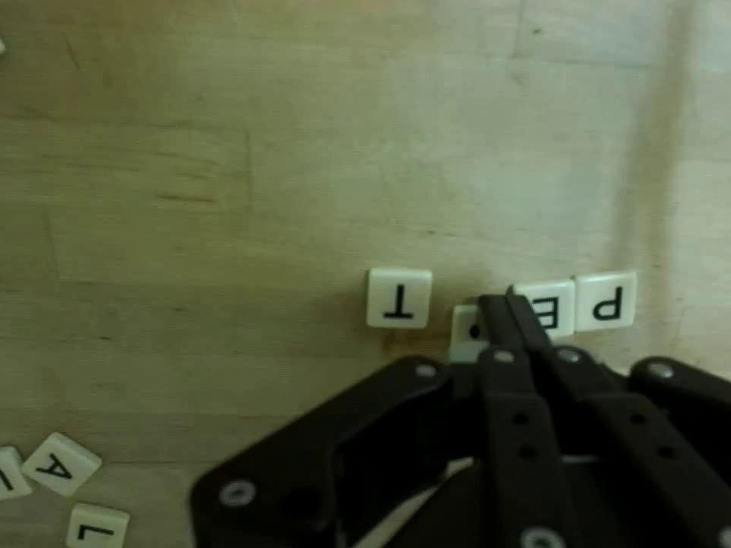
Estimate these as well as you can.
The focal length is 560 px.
How far from pixel (62, 96) is pixel (160, 366)? Report lengths in cm. Answer in JSON. Answer: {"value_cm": 8.3}
What's the camera depth reading for the block seen at (62, 464)? Report lengths in cm. Answer in JSON. Answer: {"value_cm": 19.2}
What distance is pixel (586, 248) from the camera at? Report lengths in cm. Answer in JSON. Answer: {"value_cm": 16.5}
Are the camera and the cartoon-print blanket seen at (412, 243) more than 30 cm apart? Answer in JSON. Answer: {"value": null}
